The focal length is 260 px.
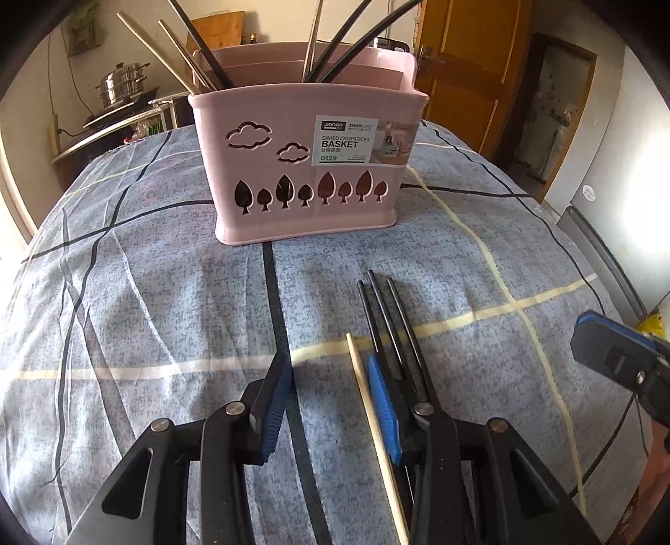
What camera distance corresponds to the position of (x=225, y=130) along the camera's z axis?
113mm

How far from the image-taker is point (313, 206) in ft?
0.57

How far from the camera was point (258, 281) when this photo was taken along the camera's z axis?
155 mm

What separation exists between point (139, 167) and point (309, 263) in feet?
1.05

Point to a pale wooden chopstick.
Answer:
(371, 413)

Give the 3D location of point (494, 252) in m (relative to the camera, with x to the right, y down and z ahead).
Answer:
(0.144, -0.036, 0.193)

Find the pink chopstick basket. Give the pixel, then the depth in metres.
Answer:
(306, 168), 0.149 metres

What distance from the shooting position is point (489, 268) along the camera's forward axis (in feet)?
0.59

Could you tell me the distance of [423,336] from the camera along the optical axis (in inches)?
5.61

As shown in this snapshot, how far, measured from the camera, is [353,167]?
15.6cm

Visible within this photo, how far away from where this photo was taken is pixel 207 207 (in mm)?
200

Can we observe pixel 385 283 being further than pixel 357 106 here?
Yes

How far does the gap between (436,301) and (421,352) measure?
40 millimetres

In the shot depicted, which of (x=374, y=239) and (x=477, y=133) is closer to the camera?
(x=374, y=239)

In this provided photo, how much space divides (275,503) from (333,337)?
0.299 feet

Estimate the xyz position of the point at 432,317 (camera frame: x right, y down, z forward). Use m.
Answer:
(0.062, 0.015, 0.151)

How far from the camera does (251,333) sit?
0.441ft

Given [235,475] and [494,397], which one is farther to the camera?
[494,397]

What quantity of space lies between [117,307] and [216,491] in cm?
15.0
